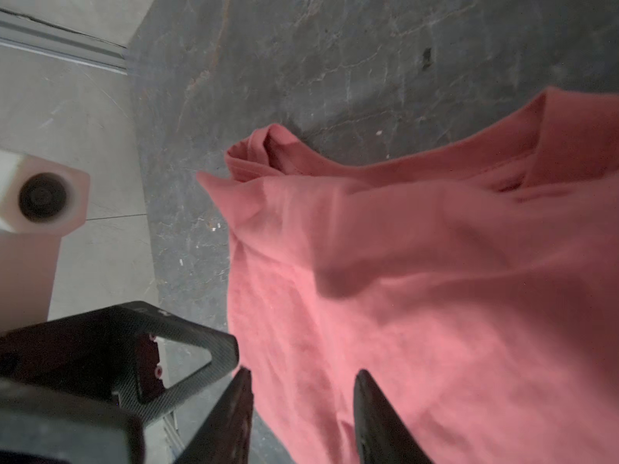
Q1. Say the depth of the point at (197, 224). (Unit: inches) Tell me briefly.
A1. Approximately 13.1 in.

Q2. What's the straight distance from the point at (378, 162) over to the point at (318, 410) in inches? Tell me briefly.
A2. They're about 6.0 in apart.

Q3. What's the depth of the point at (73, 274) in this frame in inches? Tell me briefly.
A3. It's about 18.8 in away.

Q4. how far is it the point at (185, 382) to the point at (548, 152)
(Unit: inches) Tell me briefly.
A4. Estimated: 7.4 in.

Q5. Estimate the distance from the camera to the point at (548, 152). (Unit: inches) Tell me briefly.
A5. It's 3.8 in away.

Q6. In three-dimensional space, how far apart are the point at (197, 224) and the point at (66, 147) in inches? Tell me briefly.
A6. They're about 13.6 in apart.

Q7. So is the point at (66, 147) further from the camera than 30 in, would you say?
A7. no

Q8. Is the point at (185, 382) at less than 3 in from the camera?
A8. no

